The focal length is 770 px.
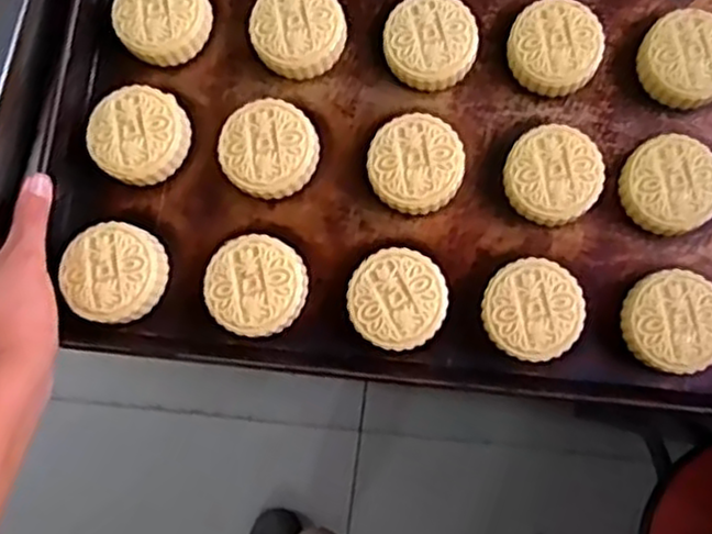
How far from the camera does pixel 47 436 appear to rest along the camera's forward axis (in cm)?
132.4

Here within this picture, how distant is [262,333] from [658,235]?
0.918 feet

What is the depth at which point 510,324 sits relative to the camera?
49.9cm

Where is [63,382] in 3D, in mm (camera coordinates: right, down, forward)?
(-473, 185, 1325)

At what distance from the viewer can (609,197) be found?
524 millimetres

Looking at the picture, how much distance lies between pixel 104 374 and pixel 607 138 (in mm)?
1047

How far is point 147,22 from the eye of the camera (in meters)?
0.546

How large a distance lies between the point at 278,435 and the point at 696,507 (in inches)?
29.14

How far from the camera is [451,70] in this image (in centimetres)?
52.7

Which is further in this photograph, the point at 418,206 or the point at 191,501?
the point at 191,501

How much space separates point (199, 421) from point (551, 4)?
1.054m

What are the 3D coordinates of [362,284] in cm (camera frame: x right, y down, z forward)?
(0.5, 1.1, 51.3)

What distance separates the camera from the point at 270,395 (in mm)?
1389

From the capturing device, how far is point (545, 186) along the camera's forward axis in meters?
0.503

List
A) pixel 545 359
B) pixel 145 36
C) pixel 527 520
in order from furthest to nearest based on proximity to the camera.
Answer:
pixel 527 520 > pixel 145 36 > pixel 545 359

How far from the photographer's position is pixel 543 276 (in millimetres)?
499

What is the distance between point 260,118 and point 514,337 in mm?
227

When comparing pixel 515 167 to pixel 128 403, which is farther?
pixel 128 403

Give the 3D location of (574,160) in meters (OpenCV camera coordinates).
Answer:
(0.147, -0.071, 0.504)

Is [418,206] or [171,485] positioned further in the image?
[171,485]

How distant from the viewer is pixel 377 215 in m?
0.545

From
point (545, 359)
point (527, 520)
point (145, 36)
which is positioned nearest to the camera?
point (545, 359)

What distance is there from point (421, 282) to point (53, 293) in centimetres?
24.0
